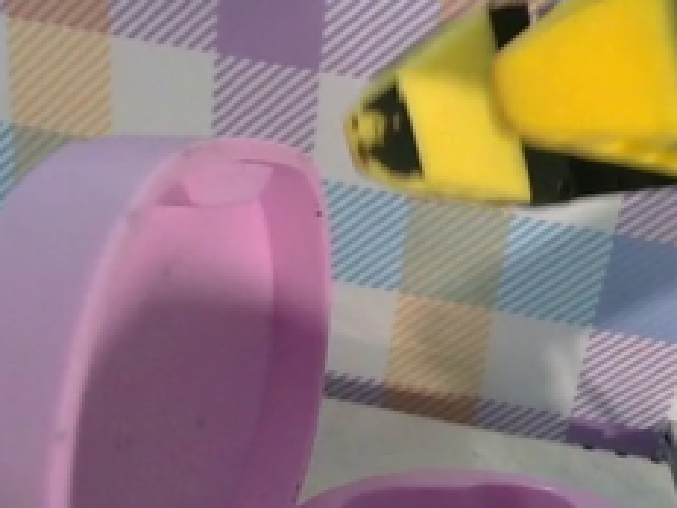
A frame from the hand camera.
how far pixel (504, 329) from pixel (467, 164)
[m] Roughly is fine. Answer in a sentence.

In the real scene, pixel (504, 329) and pixel (467, 164) are separated by 0.51 m, point to point.

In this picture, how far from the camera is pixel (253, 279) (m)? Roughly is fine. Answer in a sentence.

Seen from the camera, pixel (253, 279) lies at a depth of 0.08 m.

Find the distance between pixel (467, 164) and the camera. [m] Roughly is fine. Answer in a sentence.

Along the camera's viewing axis, pixel (467, 164) is 0.23 m out.

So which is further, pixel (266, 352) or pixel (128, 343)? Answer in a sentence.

In this photo, of pixel (266, 352) and pixel (128, 343), the more distant one is pixel (266, 352).

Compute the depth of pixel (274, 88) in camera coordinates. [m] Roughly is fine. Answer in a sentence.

The depth of pixel (274, 88) is 0.71 m.

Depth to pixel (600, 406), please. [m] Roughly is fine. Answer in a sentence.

Along the camera's viewing axis, pixel (600, 406) is 0.72 m out.

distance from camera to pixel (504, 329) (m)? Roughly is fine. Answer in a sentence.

The camera is separated from pixel (504, 329) by 0.72 m.

